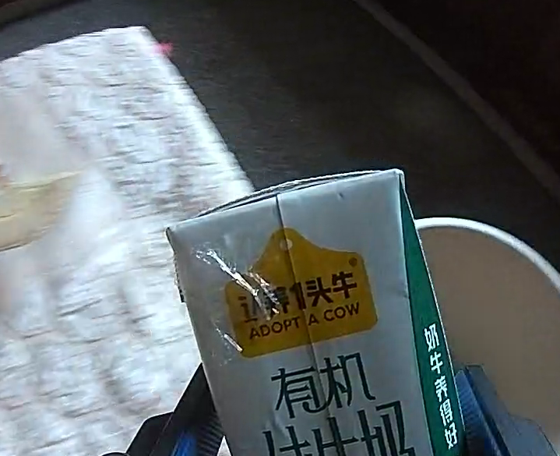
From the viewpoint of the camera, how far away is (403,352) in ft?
0.27

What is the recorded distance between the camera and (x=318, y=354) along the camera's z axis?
0.278 feet

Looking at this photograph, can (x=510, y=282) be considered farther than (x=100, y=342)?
Yes

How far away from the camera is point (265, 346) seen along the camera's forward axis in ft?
0.28

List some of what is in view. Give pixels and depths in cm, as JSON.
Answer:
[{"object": "milk carton", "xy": [332, 415], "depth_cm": 8.3}, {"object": "blurred tan scrap", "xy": [21, 212], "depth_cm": 24.8}]

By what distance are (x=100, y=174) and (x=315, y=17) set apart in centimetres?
119.2

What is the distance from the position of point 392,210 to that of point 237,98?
103.3cm

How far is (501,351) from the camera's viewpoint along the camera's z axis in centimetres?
45.3

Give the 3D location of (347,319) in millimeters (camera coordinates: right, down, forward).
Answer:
(12, 16, 85)

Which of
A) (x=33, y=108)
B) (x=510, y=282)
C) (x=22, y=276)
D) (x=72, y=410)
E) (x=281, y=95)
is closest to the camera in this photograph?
(x=72, y=410)

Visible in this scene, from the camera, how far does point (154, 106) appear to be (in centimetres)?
30.4

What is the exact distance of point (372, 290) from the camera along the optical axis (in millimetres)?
85

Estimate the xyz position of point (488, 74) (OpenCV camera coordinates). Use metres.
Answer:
(0.528, -0.408, 1.118)

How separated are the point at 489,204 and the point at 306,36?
2.157 feet

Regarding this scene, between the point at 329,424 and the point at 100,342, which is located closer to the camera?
the point at 329,424

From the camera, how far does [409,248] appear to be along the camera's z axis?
8.7 cm

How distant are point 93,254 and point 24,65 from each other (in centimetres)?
17.7

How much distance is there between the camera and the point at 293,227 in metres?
0.09
